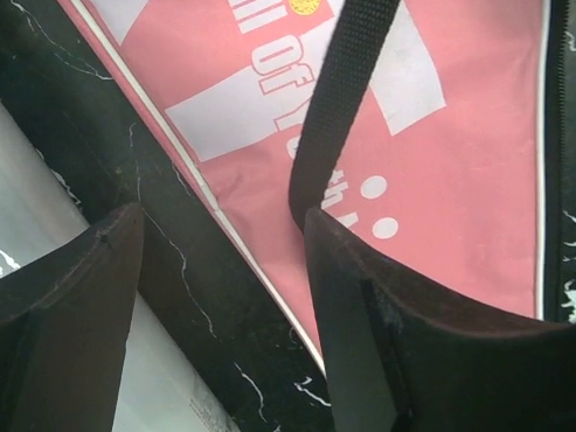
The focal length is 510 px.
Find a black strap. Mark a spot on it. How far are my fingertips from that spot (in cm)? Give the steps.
Where the fingertips would meet: pixel (221, 217), depth ≈ 14.9 cm
Black strap: pixel (342, 75), depth ≈ 18.9 cm
Ahead = object depth − fingertip depth = 18.9 − 14.9 = 4.0 cm
Right of the fingertips ≈ 4.5 cm
Down from the fingertips ≈ -4.8 cm
Total distance = √(ahead² + right² + down²) = √(4.0² + 4.5² + (-4.8)²) = 7.7 cm
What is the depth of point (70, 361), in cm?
8.6
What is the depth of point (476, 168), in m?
0.215
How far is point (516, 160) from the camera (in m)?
0.212
